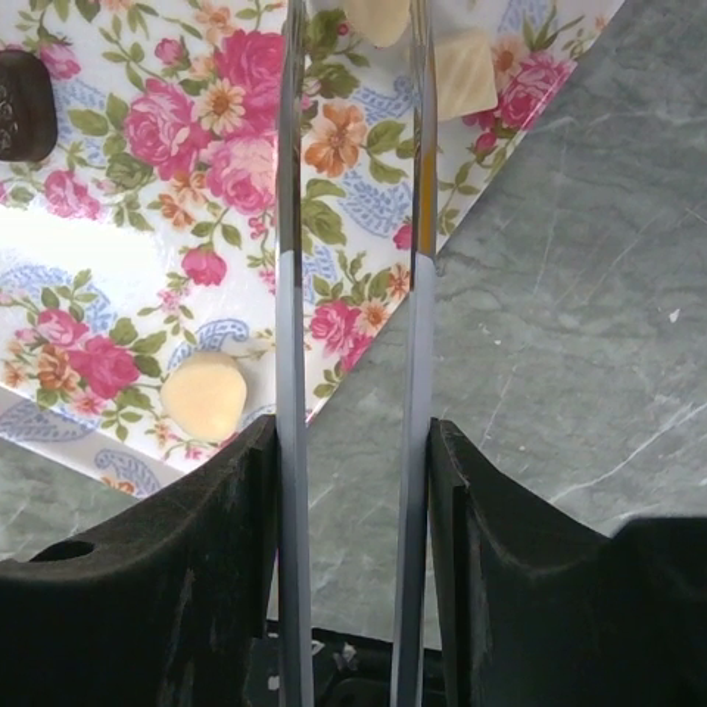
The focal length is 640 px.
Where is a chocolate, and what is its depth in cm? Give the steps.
Position in the image: (0, 106)
Opposite edges: (0, 52), (0, 159)
Size in the image = 159 - 52 = 107 px
Actual size ≈ 3.3 cm
Depth = focal length × actual size / size in the image = 640 × 3.3 / 107 = 19.7 cm
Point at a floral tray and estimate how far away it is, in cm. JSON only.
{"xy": [5, 286], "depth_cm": 22.9}
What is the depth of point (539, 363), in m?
0.278
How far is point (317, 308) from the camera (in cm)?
25.0
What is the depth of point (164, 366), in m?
0.250
